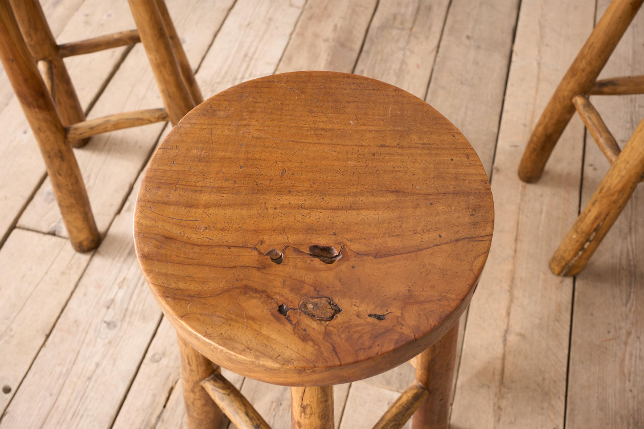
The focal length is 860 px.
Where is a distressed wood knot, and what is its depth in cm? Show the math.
Position in the image: (319, 308)
Endpoints: (297, 305), (341, 311)
Size in pixels = sqrt((341 - 297)^2 + (311 - 305)^2) = 44 px
True size ≈ 4.0 cm
Depth = focal length * true size / size in pixels = 860 * 4.0 / 44 = 78.2 cm
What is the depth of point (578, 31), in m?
1.791
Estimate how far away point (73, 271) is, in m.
1.410
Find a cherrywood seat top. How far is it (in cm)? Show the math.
Position in the image: (306, 205)
Endpoints: (137, 236), (492, 216)
Size in pixels = sqrt((492 - 137)^2 + (236 - 216)^2) = 356 px
True size ≈ 34.4 cm
Depth = focal length * true size / size in pixels = 860 * 34.4 / 356 = 83.1 cm
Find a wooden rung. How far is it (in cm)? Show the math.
Position in the image: (116, 123)
Endpoints: (67, 132), (166, 112)
Size in pixels = sqrt((166 - 67)^2 + (132 - 112)^2) = 101 px
True size ≈ 15.7 cm
Depth = focal length * true size / size in pixels = 860 * 15.7 / 101 = 133.7 cm
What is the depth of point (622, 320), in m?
1.341
